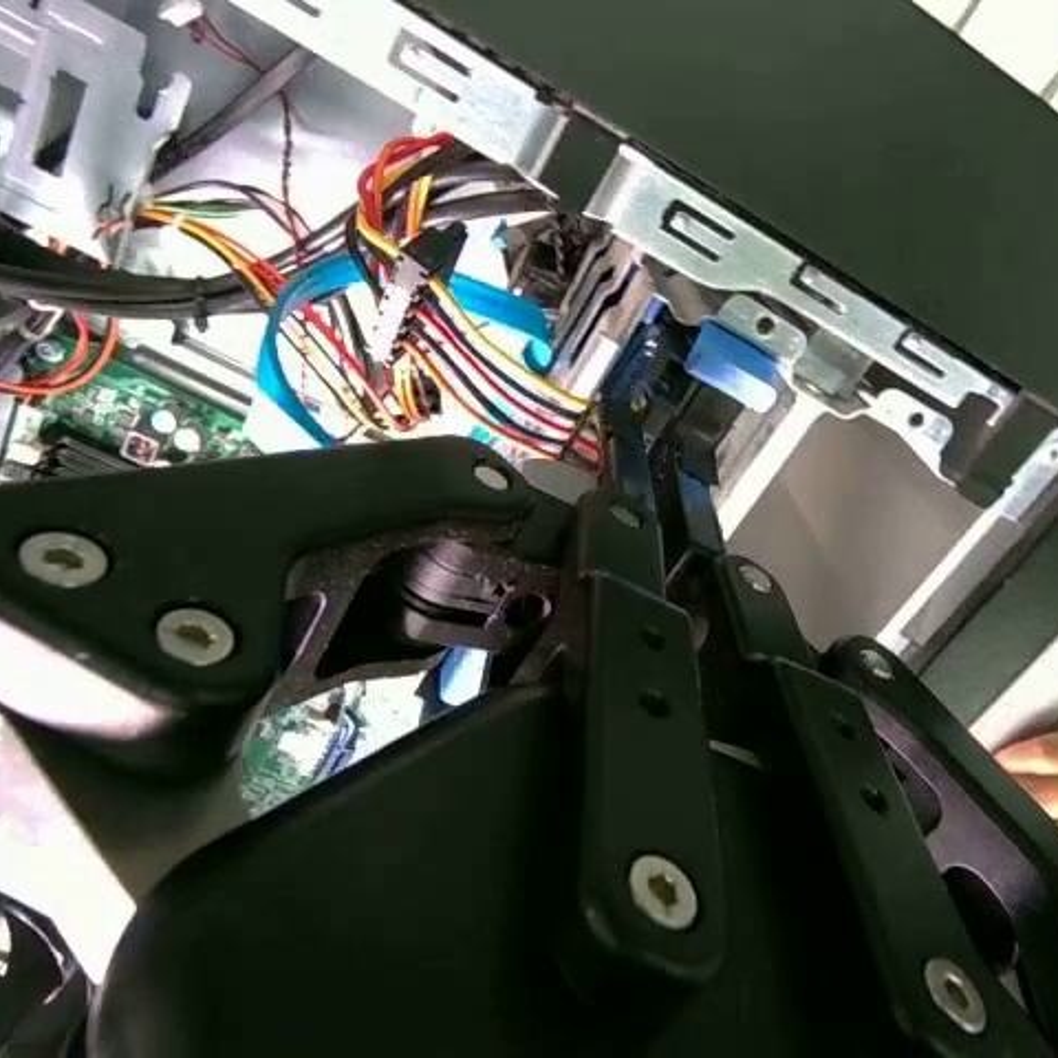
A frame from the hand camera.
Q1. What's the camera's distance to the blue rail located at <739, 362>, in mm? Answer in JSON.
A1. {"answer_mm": 162}

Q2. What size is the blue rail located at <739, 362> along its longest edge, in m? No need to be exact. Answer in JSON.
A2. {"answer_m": 0.02}

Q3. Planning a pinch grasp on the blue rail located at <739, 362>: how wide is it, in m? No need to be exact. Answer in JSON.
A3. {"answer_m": 0.01}

